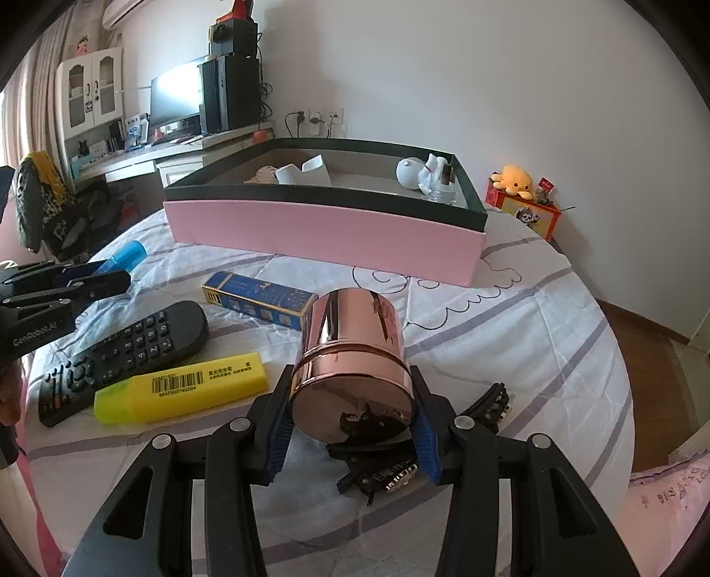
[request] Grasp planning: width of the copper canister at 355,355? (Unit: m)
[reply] 0.039 m.
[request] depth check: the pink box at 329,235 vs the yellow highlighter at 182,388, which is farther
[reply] The pink box.
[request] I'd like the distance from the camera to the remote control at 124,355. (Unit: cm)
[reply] 11.6 cm.
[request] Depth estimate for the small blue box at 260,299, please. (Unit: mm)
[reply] 157 mm.
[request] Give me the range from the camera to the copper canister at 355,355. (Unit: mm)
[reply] 87 mm.
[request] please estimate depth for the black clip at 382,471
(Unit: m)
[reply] 0.091 m.
